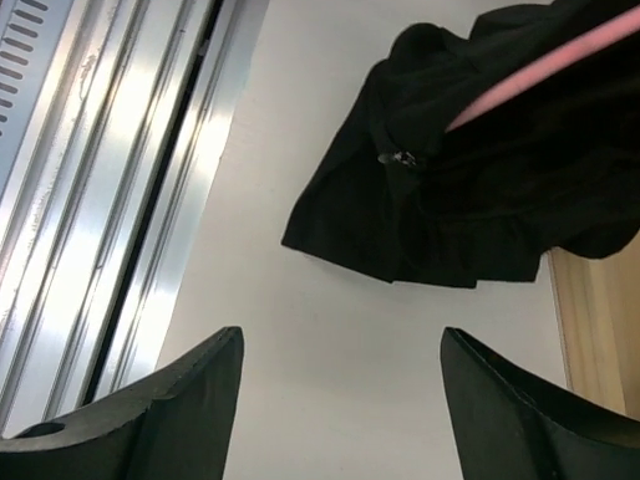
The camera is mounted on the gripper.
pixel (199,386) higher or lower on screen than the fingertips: lower
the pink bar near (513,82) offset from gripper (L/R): 6 cm right
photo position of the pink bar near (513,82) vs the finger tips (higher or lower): higher
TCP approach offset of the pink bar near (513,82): 7 cm
